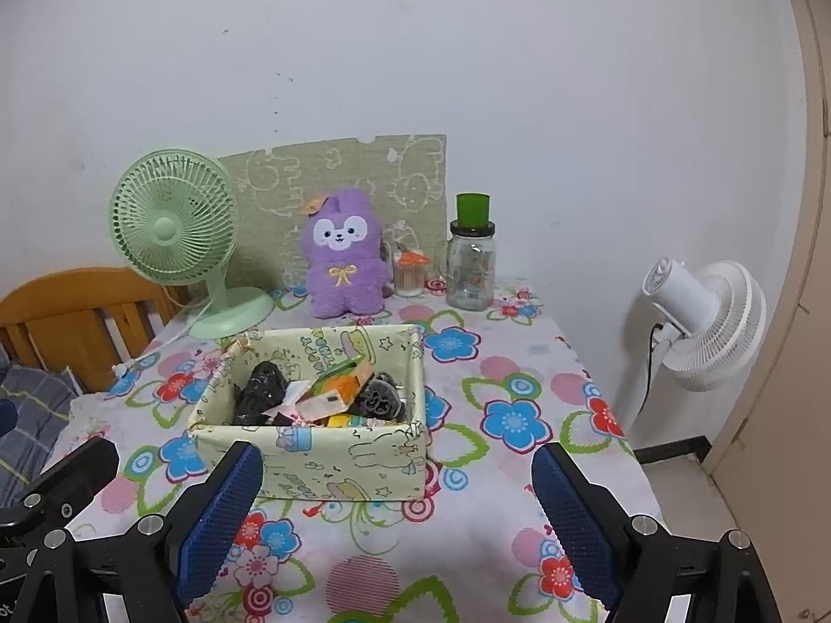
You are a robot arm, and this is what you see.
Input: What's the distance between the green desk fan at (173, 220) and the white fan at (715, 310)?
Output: Approx. 942 mm
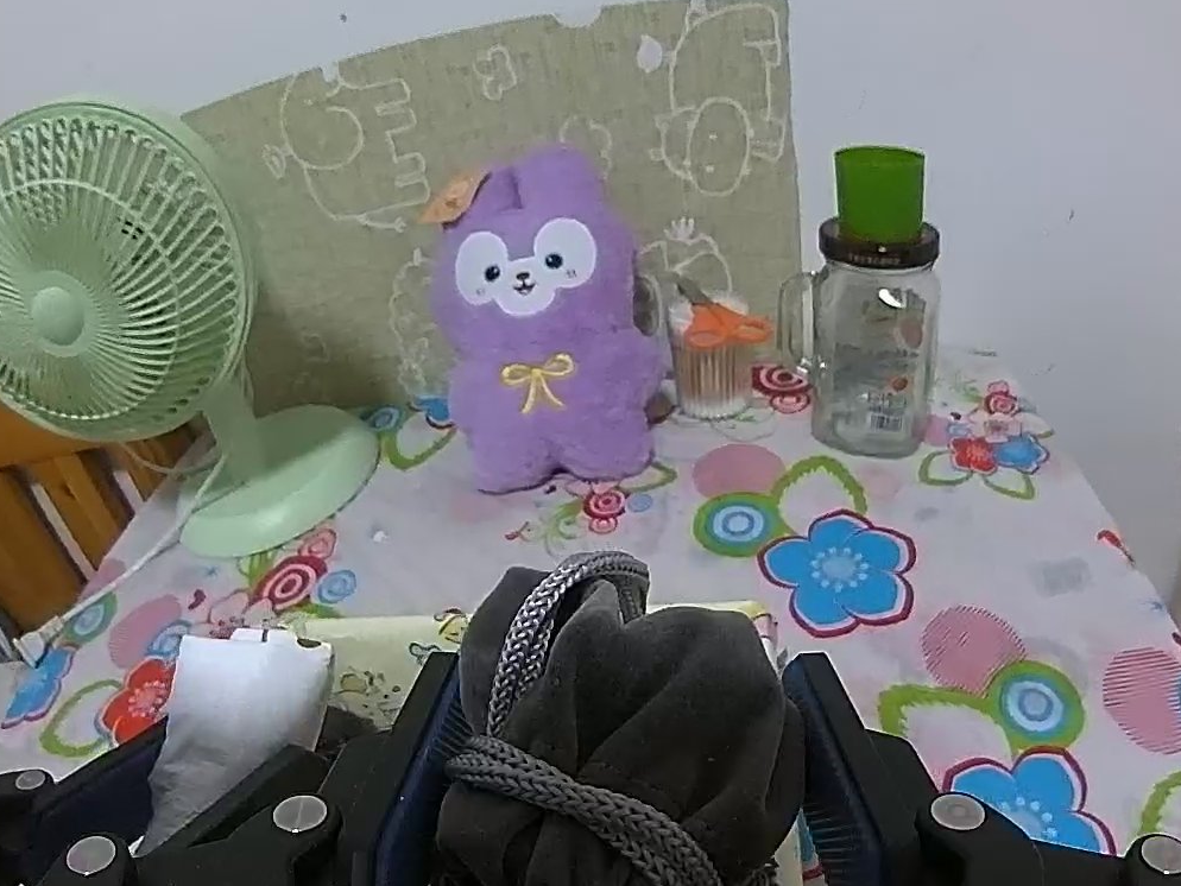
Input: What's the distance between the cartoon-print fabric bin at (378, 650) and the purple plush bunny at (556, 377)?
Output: Approx. 228 mm
